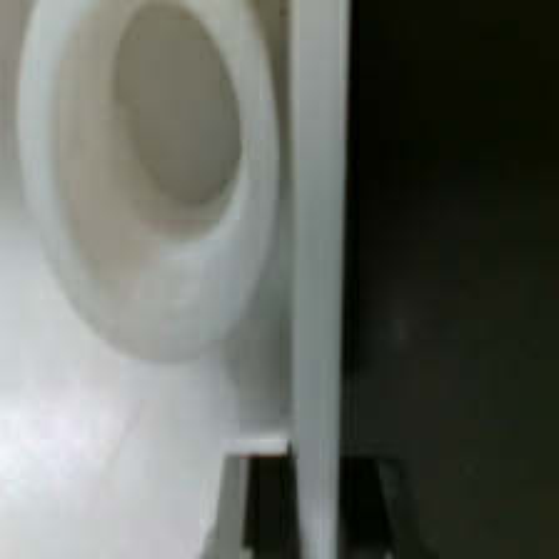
(1) Where along the depth axis is the spot at pixel (x=427, y=230), counting from the camera in m?
Solution: About 0.090 m from the camera.
(2) Work out how far the spot at pixel (x=472, y=91) is from the camera's viewpoint. (in m)
Solution: Estimated at 0.083 m.
(3) What is the depth value of the spot at pixel (x=492, y=228) in m?
Solution: That's 0.090 m.
(4) What's the distance to the spot at pixel (x=452, y=507) from the camera position in m?
Solution: That's 0.108 m.
(5) Relative to the camera, is the spot at pixel (x=380, y=76) farther off than the spot at pixel (x=500, y=507)? Return a boolean.
Solution: False
(6) Quick check: how far is the spot at pixel (x=500, y=507) from the spot at pixel (x=505, y=118) in m?
Solution: Roughly 0.061 m.
